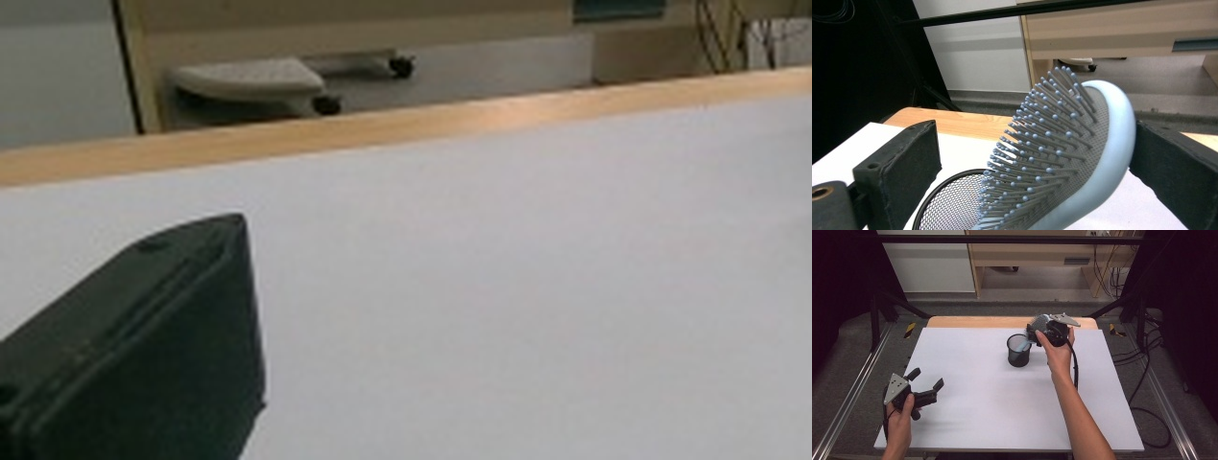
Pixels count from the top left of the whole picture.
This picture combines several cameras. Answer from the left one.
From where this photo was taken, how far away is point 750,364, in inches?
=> About 10.6 in
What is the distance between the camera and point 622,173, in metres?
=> About 0.400 m
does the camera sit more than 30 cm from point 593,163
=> Yes
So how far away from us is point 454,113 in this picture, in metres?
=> About 0.523 m
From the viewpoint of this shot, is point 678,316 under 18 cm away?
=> No
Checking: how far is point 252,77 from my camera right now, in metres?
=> About 1.962 m
